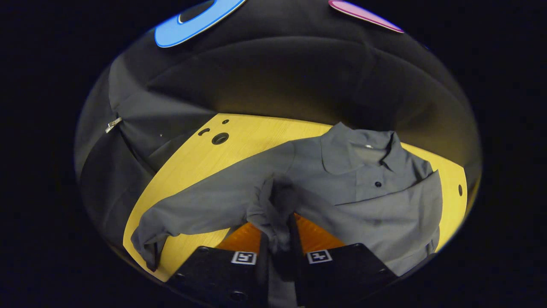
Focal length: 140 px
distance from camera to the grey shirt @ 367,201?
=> 0.178 m.
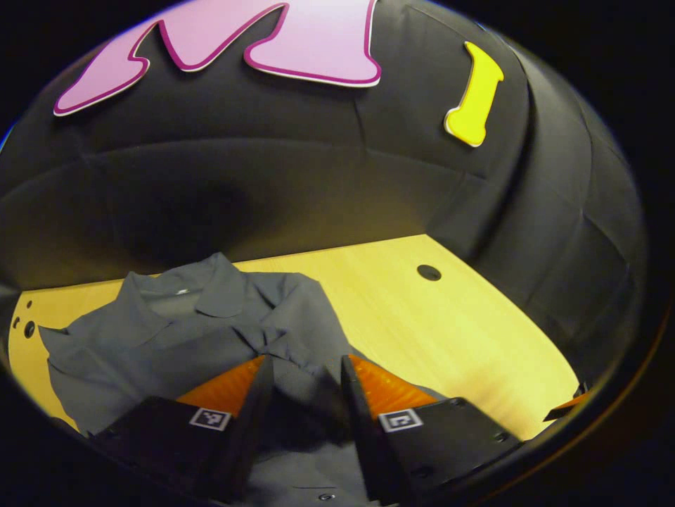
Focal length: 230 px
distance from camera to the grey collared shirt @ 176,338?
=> 0.207 m.
